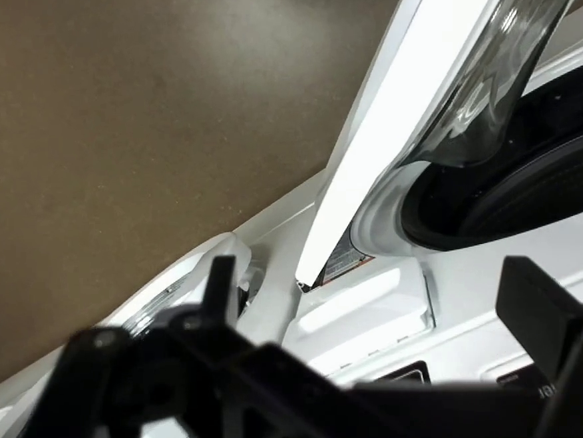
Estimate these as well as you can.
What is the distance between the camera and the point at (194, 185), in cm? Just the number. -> 126
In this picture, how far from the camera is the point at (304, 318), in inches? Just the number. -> 18
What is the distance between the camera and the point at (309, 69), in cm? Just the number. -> 113
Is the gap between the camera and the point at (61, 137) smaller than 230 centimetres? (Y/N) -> Y
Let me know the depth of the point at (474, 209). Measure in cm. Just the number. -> 77
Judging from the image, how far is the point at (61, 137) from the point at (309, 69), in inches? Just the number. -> 27
